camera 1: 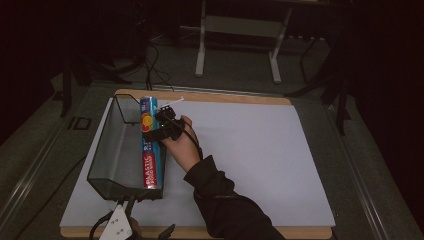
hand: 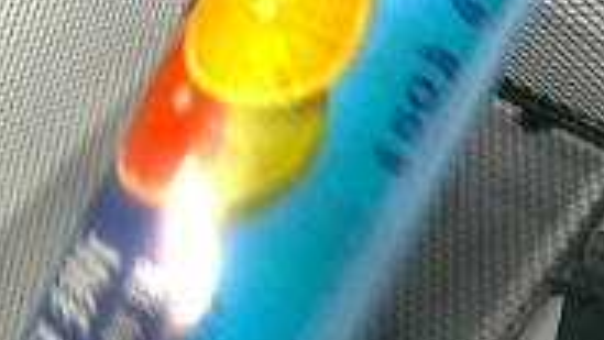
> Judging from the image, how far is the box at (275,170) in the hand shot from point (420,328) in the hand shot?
12.3 cm
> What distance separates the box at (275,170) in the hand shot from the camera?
11.2 cm
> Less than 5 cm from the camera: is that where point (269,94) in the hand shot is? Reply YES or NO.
NO
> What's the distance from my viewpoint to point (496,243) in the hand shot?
22.9 cm
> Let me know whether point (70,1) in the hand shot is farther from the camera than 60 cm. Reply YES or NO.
NO
